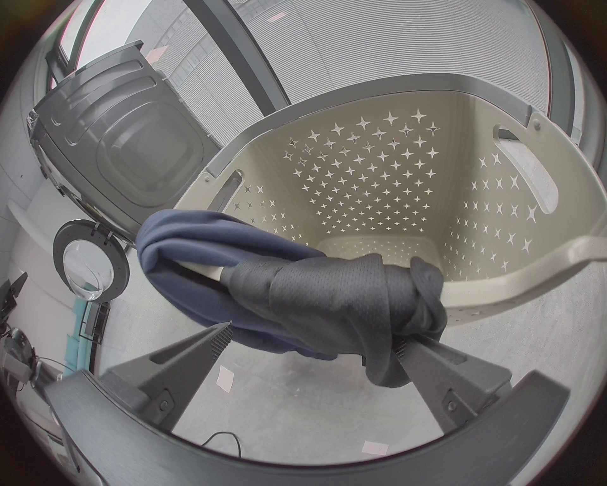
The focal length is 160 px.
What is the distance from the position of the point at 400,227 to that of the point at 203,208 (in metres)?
0.405

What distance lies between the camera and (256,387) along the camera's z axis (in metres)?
0.329

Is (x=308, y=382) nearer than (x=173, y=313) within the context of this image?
Yes

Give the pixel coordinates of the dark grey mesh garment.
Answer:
(340, 298)

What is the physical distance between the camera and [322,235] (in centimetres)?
46.7

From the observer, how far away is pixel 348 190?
32.1 centimetres

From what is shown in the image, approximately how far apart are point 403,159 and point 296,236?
277mm

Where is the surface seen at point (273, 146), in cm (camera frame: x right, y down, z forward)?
(-5.4, -17.2, 26.9)

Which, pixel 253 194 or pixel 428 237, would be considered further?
pixel 428 237

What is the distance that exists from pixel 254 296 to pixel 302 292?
0.032m

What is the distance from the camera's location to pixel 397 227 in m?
0.365

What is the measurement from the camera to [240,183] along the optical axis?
259mm

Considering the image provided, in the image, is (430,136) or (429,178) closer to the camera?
(430,136)

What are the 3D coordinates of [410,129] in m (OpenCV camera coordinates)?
(0.155, -0.162, 0.183)

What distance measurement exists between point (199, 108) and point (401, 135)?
1.094 m

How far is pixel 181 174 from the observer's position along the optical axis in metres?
0.380

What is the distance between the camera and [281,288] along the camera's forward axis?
8.1cm

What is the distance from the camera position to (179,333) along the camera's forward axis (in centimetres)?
55.0
